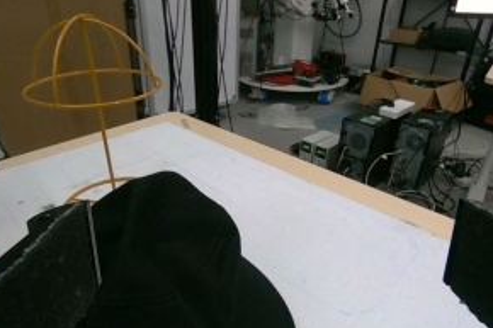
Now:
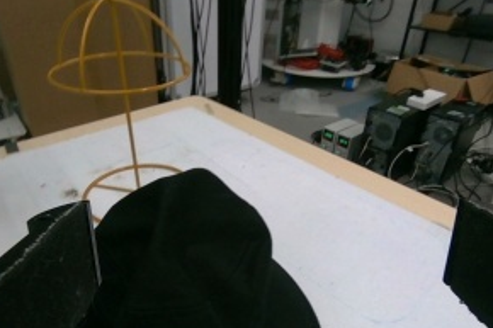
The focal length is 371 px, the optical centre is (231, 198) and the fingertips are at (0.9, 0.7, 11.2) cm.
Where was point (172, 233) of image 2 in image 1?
[142, 231]
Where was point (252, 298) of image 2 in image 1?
[221, 289]
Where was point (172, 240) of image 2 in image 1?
[142, 237]
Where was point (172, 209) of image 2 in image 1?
[142, 208]
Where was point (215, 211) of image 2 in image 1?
[183, 210]
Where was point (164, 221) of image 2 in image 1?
[133, 219]
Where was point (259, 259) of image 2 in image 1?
[227, 253]
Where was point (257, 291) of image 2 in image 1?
[226, 283]
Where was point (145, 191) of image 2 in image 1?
[116, 193]
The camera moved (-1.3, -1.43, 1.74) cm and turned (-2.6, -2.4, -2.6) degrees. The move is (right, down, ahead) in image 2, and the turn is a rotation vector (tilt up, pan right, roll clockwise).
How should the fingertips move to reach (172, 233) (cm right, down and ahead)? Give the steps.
In image 1: (142, 231)
Lens distortion: small
With the camera's turn undone = (142, 231) rotated by (2.6, 2.4, 2.6) degrees = (157, 210)
Shift in y = 210 - 233 = -23 px
Pixels from centre = 210 - 198 = 12 px
Depth = (focal length · move down - pixels from centre · move ahead) / shift = (371 · (-1.43) - 12 · 1.74) / (-23) = (-530.53 - 20.88) / (-23) = -551.41 / (-23) = 24.0 cm
Right of the camera = (x - centre x) · depth / focal length = (172 - 231) · 24.0 / 371 = -3.8 cm
Down from the camera = (y - centre y) · depth / focal length = (233 - 198) · 24.0 / 371 = 2.3 cm
Offset = (right, down, depth) - fingertips = (-3.8, 2.3, 24.0) - (0.9, 0.7, 11.2) = (-4.7, 1.6, 12.8) cm
Would closing now pinch that exact spot? no
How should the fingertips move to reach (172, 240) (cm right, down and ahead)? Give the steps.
In image 1: (142, 237)
Lens distortion: small
With the camera's turn undone = (142, 237) rotated by (2.6, 2.4, 2.6) degrees = (157, 216)
Shift in y = 216 - 240 = -24 px
Pixels from centre = 216 - 198 = 18 px
Depth = (focal length · move down - pixels from centre · move ahead) / shift = (371 · (-1.43) - 18 · 1.74) / (-24) = (-530.53 - 31.32) / (-24) = -561.85 / (-24) = 23.4 cm
Right of the camera = (x - centre x) · depth / focal length = (172 - 231) · 23.4 / 371 = -3.7 cm
Down from the camera = (y - centre y) · depth / focal length = (240 - 198) · 23.4 / 371 = 2.6 cm
Offset = (right, down, depth) - fingertips = (-3.7, 2.6, 23.4) - (0.9, 0.7, 11.2) = (-4.6, 1.9, 12.2) cm
Would closing now pinch that exact spot? no
